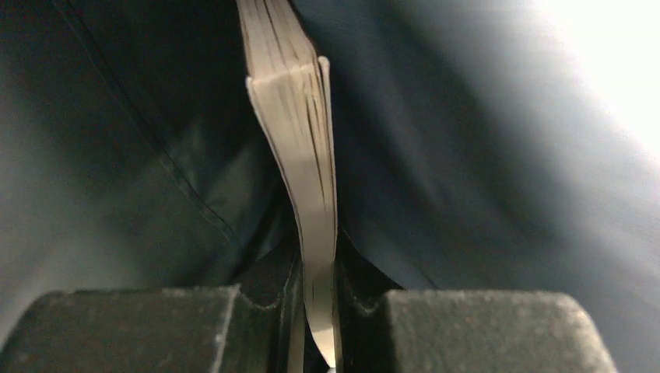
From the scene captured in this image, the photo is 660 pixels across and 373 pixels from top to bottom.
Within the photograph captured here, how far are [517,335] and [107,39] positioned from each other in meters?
0.19

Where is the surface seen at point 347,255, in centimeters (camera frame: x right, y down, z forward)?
(0.7, 2.0, 10.2)

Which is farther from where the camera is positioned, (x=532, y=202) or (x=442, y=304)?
(x=532, y=202)

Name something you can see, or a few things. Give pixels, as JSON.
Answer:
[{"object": "thin book", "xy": [300, 140]}]

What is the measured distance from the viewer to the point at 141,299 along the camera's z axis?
33 mm

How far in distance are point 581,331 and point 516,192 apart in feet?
0.33

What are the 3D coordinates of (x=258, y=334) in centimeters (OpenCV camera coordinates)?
(-0.9, 1.9, 4.5)

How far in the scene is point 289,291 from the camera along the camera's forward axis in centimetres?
7.4

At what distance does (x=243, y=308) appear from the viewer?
0.119 ft

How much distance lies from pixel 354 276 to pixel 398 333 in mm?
55

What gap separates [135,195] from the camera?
0.18 metres

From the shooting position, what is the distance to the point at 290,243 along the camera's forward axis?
0.368ft

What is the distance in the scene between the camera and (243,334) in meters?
0.04

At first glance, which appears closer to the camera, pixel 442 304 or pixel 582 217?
pixel 442 304

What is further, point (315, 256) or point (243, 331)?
point (315, 256)

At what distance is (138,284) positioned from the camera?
0.18m

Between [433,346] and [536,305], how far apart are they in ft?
0.04

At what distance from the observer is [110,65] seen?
0.510ft
